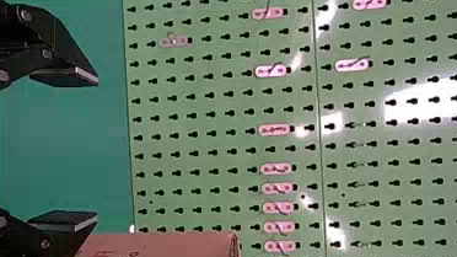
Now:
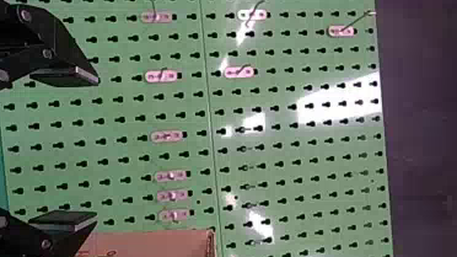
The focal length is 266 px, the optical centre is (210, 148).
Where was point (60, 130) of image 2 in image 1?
[177, 122]
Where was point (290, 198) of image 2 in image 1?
[405, 200]
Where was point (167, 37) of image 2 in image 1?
[277, 32]
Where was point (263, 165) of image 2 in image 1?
[375, 163]
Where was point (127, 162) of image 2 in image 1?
[235, 154]
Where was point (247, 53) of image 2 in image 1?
[361, 44]
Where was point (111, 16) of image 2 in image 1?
[224, 15]
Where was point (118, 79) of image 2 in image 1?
[229, 74]
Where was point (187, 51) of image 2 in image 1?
[297, 45]
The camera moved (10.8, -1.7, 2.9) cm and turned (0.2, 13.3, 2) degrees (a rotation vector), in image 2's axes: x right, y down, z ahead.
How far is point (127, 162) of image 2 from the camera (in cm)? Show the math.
Same point in image 1: (235, 154)
Lens distortion: small
Without the rotation = (235, 154) rotated by (-0.2, -13.3, -2) degrees = (173, 155)
Shift in x = 173 − 127 = 46 px
Pixels from centre = 173 − 210 = -37 px
Depth = (focal length × move right − pixels from centre × move ahead) / shift = (266 × 10.8 − (-37) × 2.9) / 46 = (2872.8 − (-107.3)) / 46 = 2980.1 / 46 = 64.8 cm
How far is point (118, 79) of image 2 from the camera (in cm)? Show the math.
Same point in image 1: (229, 74)
Lens distortion: small
Without the rotation = (229, 74) rotated by (-0.2, -13.3, -2) degrees = (164, 75)
Shift in x = 164 − 118 = 46 px
Pixels from centre = 164 − 210 = -46 px
Depth = (focal length × move right − pixels from centre × move ahead) / shift = (266 × 10.8 − (-46) × 2.9) / 46 = (2872.8 − (-133.4)) / 46 = 3006.2 / 46 = 65.4 cm
